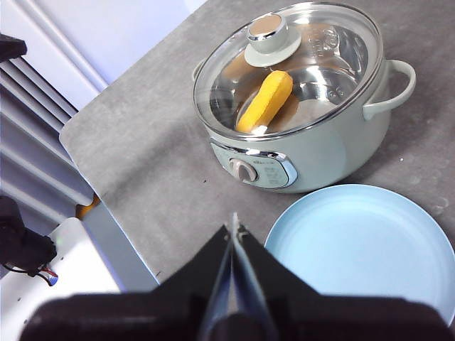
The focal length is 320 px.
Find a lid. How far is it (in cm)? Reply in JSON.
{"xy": [325, 44], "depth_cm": 45.5}
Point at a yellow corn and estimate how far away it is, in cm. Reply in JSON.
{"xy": [275, 90], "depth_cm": 46.1}
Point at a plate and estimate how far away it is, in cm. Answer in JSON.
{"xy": [352, 239], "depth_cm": 37.6}
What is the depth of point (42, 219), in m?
1.641
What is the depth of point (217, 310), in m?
0.094
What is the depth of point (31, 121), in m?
1.378
